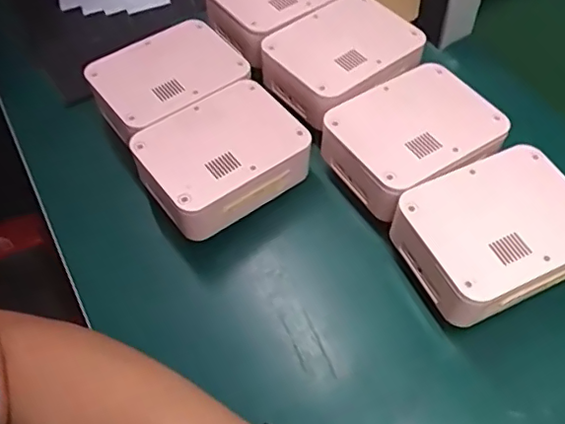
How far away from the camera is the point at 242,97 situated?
1.655ft

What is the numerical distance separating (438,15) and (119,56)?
0.30 m

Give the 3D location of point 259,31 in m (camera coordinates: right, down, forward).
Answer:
(-0.021, -0.168, 0.530)

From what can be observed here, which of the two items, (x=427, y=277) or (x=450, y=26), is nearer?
(x=427, y=277)

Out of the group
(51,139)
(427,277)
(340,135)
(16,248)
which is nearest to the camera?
(427,277)

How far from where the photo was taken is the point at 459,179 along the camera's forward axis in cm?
42.1

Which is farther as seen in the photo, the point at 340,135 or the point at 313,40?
the point at 313,40

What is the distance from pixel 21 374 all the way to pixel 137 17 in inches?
17.34

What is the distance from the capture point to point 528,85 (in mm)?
599

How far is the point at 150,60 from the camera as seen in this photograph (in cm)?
53.3

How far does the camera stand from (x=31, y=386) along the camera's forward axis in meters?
0.36

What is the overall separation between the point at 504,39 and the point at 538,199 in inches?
9.17

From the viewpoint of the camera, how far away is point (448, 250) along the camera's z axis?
15.22 inches

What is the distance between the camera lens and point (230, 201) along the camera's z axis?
0.44 metres

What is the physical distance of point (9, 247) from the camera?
2.768ft

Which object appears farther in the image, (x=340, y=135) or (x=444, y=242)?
(x=340, y=135)

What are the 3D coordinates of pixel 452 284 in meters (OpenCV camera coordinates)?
(0.113, 0.048, 0.381)

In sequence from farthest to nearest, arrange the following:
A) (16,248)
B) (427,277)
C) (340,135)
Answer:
(16,248) → (340,135) → (427,277)

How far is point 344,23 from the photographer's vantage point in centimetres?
53.5

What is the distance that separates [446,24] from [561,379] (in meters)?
0.34

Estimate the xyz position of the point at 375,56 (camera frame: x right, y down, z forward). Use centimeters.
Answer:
(8.0, -13.3, 49.0)

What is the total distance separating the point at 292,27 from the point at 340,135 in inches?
5.32

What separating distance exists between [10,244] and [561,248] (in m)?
0.74
